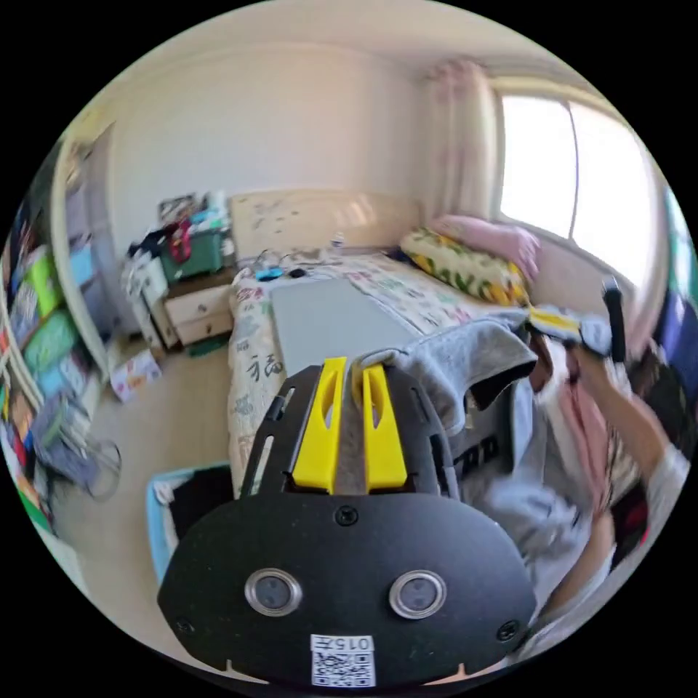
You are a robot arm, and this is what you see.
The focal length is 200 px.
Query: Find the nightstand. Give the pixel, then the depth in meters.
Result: (x=196, y=309), 1.18 m
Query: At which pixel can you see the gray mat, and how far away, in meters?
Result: (x=327, y=320), 0.81 m
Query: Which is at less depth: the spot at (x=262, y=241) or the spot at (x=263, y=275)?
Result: spot at (x=263, y=275)
